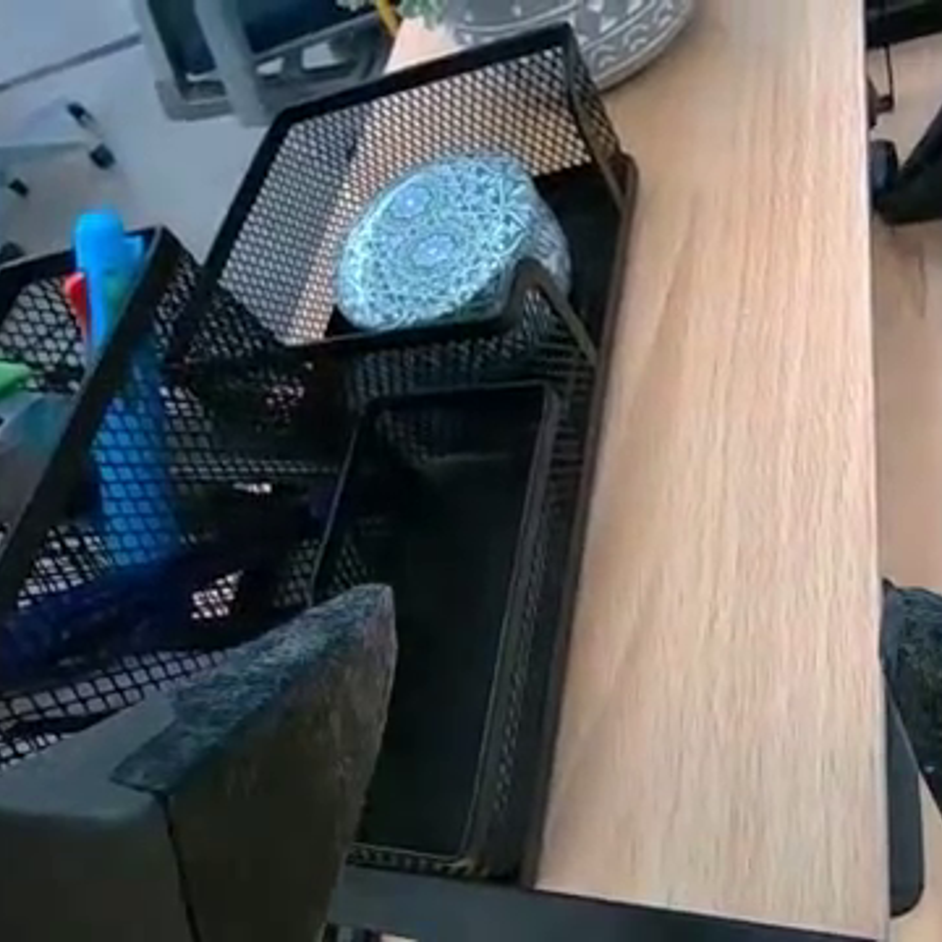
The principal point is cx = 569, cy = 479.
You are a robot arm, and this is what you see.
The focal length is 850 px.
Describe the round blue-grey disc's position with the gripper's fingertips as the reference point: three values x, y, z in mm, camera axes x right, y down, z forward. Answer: (-41, -82, 110)
